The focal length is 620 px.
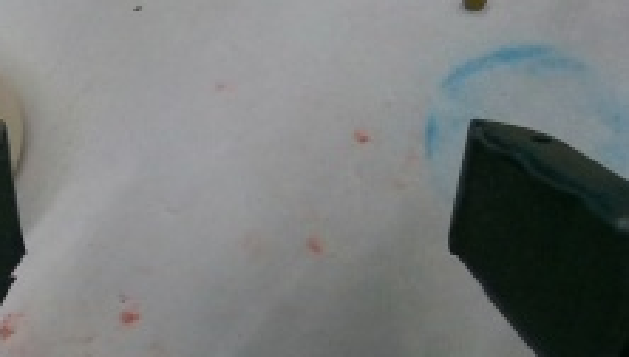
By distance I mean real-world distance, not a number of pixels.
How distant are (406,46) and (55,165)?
98 millimetres

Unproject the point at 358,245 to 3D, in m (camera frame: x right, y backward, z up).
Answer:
(0.009, -0.139, -0.015)

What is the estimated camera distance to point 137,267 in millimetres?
143

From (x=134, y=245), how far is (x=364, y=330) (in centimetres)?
5.8

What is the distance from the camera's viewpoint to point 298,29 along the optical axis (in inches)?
6.70

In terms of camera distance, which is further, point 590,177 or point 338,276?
point 338,276

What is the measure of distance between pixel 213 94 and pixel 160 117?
0.62 inches

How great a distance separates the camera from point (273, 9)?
17.5 cm

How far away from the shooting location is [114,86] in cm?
17.2

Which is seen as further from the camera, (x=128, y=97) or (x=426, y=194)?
(x=128, y=97)

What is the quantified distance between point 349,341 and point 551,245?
51 millimetres

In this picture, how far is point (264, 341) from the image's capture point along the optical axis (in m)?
0.13

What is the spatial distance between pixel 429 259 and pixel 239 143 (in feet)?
0.18

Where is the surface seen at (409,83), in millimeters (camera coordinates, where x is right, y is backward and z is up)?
(22, -156, 23)

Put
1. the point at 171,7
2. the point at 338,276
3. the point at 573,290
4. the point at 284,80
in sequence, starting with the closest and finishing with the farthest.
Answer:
the point at 573,290 < the point at 338,276 < the point at 284,80 < the point at 171,7

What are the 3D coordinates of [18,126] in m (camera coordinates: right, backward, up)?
(-0.082, -0.160, 0.015)

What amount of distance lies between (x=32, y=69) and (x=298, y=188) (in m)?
0.10

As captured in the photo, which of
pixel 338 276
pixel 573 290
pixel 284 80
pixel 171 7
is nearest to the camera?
pixel 573 290

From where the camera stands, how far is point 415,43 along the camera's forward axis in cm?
16.2

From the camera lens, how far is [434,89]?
0.15 m

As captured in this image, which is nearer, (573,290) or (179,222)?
(573,290)

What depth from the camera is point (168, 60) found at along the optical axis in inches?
6.80

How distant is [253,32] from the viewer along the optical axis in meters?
0.17
